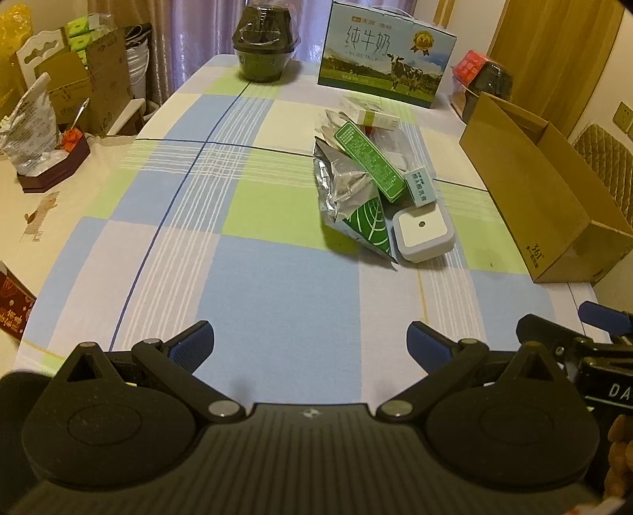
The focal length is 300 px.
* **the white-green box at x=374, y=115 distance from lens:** 40.3 cm
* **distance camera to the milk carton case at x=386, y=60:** 51.9 cm
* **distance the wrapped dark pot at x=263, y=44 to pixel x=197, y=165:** 30.5 cm
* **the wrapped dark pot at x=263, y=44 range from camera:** 46.2 cm
